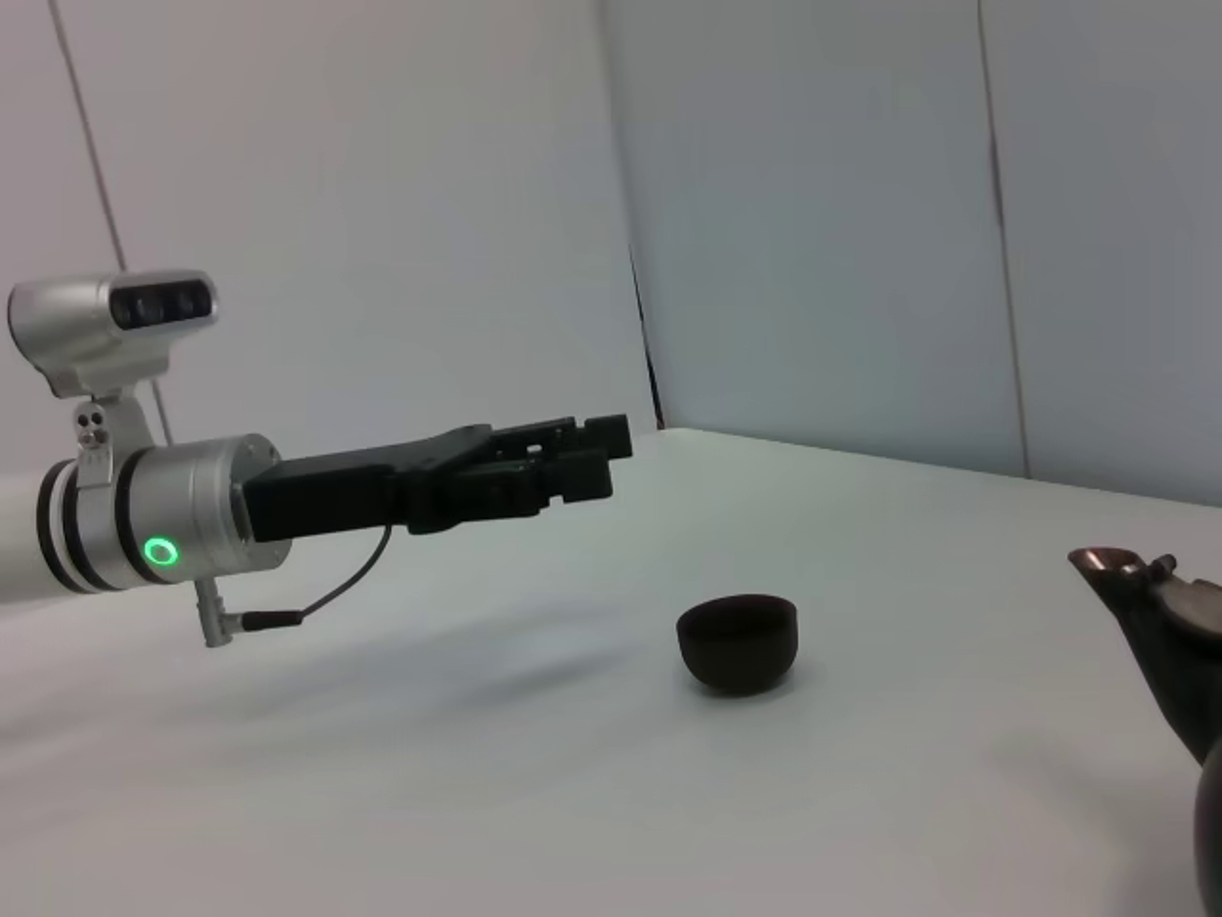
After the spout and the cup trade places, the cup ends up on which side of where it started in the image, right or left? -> right
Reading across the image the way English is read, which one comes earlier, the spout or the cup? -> the cup
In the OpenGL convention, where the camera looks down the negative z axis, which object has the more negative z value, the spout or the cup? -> the cup
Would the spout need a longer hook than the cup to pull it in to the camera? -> no
